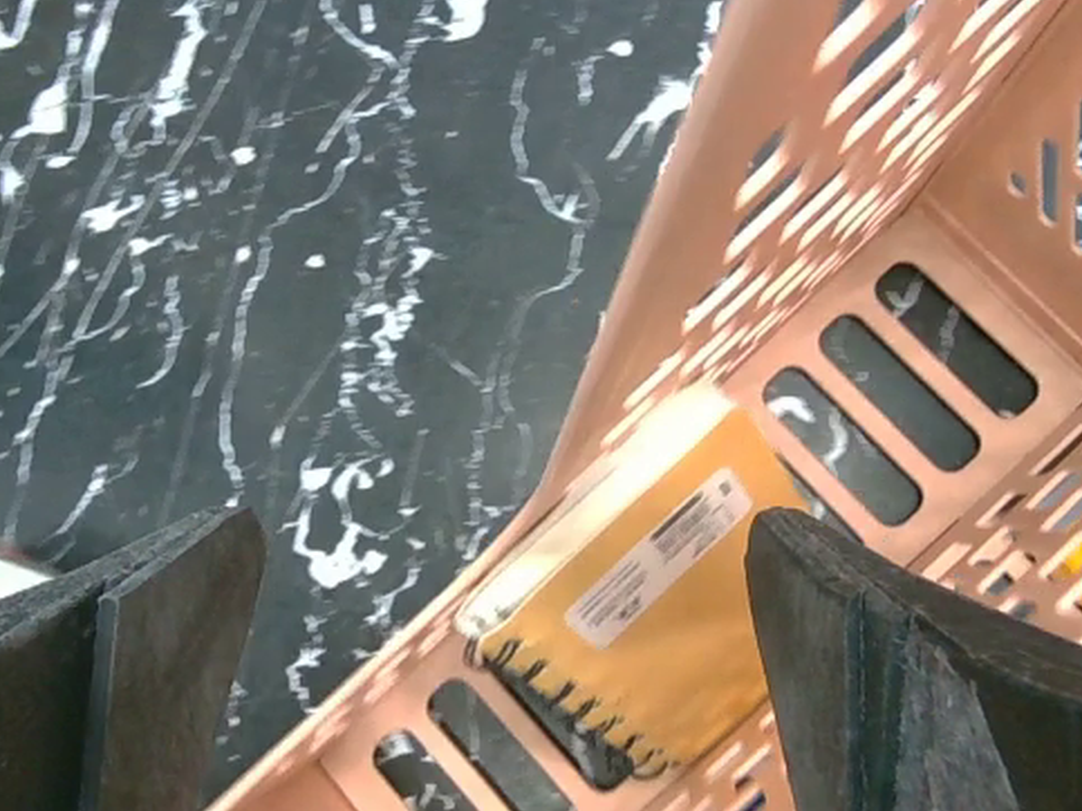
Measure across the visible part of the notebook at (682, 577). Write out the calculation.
Real span ≈ 7.8 cm
Edge pixels: (562, 707), (783, 469)
Span in pixels = √((783 − 562)² + (707 − 469)²) = 325 px
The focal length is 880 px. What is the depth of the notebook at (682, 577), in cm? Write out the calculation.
Distance = focal length × real span / span in pixels = 880 × 7.8 / 325 = 21.1 cm
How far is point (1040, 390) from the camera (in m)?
0.26
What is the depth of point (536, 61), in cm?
29.9
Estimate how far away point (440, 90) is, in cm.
30.2
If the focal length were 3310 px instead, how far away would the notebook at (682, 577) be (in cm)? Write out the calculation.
Distance = focal length × real span / span in pixels = 3310 × 7.8 / 325 = 79.4 cm
